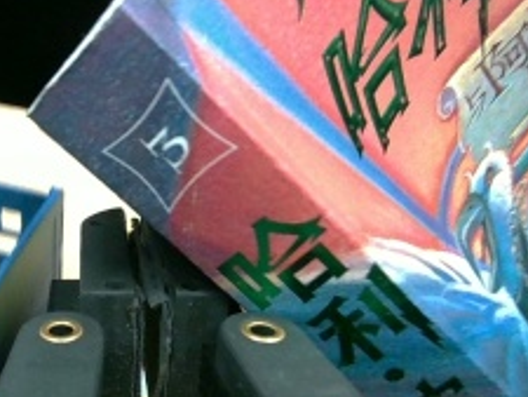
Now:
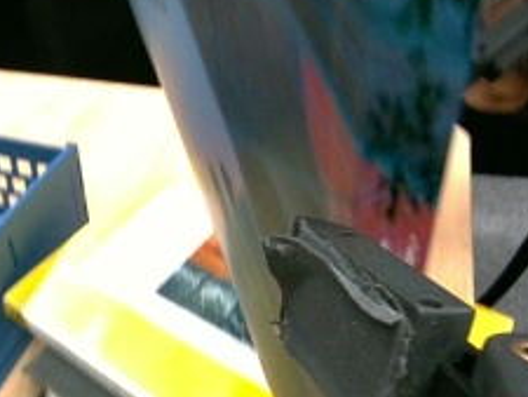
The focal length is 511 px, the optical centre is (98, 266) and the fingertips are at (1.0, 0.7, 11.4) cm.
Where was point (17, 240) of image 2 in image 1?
out of view
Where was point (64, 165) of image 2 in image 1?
[49, 216]
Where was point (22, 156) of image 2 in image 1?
out of view
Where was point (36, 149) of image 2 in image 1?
[8, 192]
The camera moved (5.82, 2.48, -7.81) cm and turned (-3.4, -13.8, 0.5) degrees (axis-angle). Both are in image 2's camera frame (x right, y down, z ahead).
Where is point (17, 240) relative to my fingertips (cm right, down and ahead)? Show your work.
Match in image 1: out of view, so can't triangulate
Depth ≈ 29.9 cm
Right of the camera = (x - centre x) × depth / focal length = (17 - 98) × 29.9 / 511 = -4.7 cm
Down from the camera = (y - centre y) × depth / focal length = (240 - 266) × 29.9 / 511 = -1.5 cm
From the fingertips = (right, down, depth) - fingertips = (-4.7, -1.5, 29.9) - (1.0, 0.7, 11.4) = (-5.7, -2.2, 18.5) cm
Between the fingers? no
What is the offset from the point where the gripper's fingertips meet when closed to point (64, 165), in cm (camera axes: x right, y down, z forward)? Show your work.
Match in image 1: (49, 216)
Lens distortion: small
Without the rotation = (49, 216) rotated by (3.4, 13.8, -0.5) degrees = (172, 185)
Shift in x = 172 - 64 = 108 px
Pixels from centre = 172 - 98 = 74 px
Depth = (focal length × move right - pixels from centre × move ahead) / shift = (511 × 5.82 - 74 × (-7.81)) / 108 = (2974.02 - (-577.94)) / 108 = 3551.96 / 108 = 32.9 cm
Right of the camera = (x - centre x) × depth / focal length = (64 - 98) × 32.9 / 511 = -2.2 cm
Down from the camera = (y - centre y) × depth / focal length = (165 - 266) × 32.9 / 511 = -6.5 cm
From the fingertips = (right, down, depth) - fingertips = (-2.2, -6.5, 32.9) - (1.0, 0.7, 11.4) = (-3.2, -7.2, 21.5) cm
Between the fingers? no
